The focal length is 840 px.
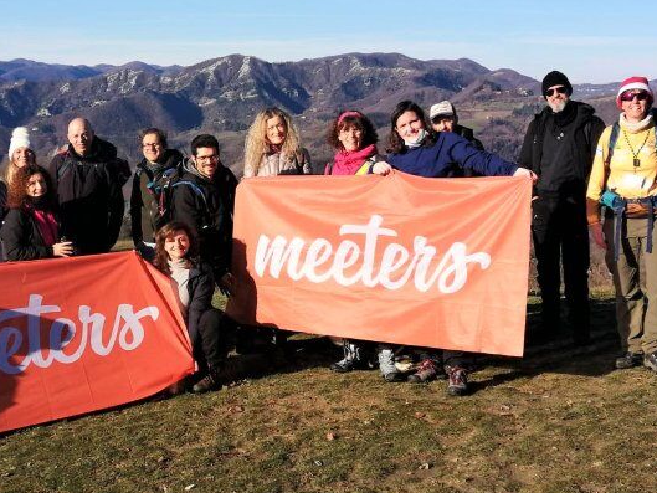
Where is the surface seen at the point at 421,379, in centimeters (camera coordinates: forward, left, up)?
(819, -84, -124)

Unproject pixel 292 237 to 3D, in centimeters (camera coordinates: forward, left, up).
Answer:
(867, 39, 9)

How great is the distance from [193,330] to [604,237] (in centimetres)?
399

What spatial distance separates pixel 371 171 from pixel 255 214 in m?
1.37

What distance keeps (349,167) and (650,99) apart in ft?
8.88

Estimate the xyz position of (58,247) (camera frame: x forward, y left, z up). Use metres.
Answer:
(8.01, 2.65, -0.02)

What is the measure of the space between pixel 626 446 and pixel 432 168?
307 cm

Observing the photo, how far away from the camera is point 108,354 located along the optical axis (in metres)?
7.90

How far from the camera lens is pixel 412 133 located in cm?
829

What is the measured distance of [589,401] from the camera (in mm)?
7481

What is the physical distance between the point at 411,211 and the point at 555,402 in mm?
2081

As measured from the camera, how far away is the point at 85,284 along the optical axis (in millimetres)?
7872

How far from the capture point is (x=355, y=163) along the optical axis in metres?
8.48

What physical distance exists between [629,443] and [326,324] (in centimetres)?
303

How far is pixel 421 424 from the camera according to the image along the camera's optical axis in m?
7.04

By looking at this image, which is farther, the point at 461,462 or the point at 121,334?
the point at 121,334

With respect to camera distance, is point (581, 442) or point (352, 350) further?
point (352, 350)

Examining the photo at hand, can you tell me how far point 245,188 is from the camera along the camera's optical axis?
8.84 metres

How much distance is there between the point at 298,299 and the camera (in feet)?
28.4

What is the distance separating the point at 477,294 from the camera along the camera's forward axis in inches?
309
